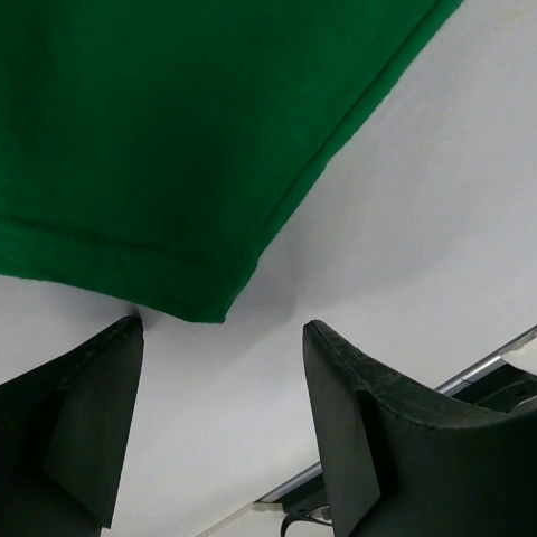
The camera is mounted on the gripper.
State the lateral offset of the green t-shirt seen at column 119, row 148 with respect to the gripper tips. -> Left: 2.2 centimetres.
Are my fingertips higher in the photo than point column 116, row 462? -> Yes.
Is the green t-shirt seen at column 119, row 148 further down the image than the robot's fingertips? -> No.
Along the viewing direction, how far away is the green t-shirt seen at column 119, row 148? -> Approx. 10.2 centimetres.
